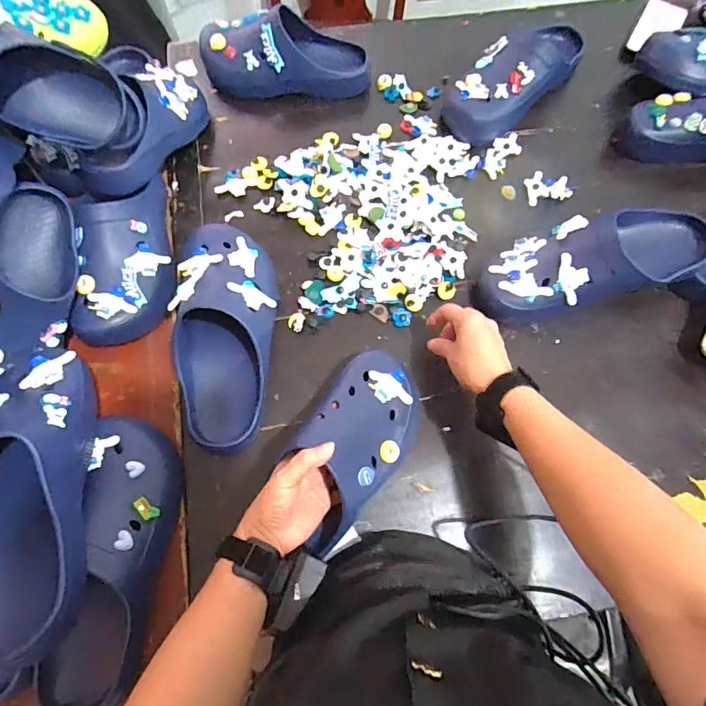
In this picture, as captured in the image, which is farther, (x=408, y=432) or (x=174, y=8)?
(x=174, y=8)

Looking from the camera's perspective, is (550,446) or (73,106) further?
(73,106)

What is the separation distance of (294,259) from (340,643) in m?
0.484

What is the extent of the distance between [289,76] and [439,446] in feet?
2.050

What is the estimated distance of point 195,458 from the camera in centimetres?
56.4

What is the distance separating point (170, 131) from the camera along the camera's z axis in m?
0.642

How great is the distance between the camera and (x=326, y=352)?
2.019 ft

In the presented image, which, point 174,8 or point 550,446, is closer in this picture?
point 550,446

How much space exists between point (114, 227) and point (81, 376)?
0.218 m

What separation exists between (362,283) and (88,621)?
1.635ft

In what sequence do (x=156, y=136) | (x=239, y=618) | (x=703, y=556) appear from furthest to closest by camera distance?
(x=156, y=136) > (x=239, y=618) > (x=703, y=556)

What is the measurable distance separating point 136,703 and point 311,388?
0.359 m

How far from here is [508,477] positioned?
569 mm

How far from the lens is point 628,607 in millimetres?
322

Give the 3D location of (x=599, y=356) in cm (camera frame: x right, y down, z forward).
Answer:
(32.8, 0.5, 59.6)

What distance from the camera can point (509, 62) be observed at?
690 millimetres

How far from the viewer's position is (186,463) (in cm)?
56.2

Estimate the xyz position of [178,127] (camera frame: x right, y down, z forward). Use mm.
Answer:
(-255, -330, 657)

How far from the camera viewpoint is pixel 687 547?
309mm

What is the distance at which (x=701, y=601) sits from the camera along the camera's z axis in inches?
11.16

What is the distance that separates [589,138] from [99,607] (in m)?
0.919

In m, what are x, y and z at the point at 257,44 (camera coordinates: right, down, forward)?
(-0.149, -0.482, 0.702)

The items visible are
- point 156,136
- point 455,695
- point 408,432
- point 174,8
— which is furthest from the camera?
point 174,8
